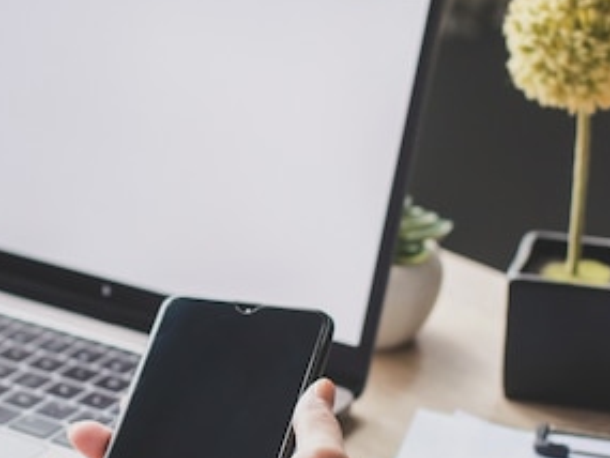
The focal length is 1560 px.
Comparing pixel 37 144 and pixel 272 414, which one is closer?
pixel 272 414

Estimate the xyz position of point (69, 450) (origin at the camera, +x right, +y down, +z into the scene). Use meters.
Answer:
(-0.13, 0.13, 0.88)

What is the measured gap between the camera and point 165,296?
99cm

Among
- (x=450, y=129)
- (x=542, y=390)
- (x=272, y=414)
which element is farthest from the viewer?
(x=450, y=129)

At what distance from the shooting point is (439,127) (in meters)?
2.01

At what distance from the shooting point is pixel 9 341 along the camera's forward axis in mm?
996

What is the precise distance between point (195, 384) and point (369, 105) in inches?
8.5

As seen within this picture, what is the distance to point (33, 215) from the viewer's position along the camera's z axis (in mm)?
1048

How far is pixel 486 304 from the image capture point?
112 centimetres

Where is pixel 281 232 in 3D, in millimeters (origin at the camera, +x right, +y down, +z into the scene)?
(-14, 2, 959)

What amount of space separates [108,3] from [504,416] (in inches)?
14.5

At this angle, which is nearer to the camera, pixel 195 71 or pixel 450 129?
pixel 195 71

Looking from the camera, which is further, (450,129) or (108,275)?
(450,129)

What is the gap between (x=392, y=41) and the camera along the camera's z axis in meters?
0.93

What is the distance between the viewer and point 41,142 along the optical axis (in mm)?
1049

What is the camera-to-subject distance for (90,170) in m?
1.03

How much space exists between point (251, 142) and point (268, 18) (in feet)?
0.25

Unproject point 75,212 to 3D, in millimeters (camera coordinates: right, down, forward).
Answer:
(-152, -11, 1034)

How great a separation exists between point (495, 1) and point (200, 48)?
0.97 metres

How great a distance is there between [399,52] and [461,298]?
259mm

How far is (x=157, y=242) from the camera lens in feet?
3.29

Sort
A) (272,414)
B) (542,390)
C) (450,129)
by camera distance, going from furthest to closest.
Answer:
(450,129)
(542,390)
(272,414)

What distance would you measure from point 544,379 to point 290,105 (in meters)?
0.23
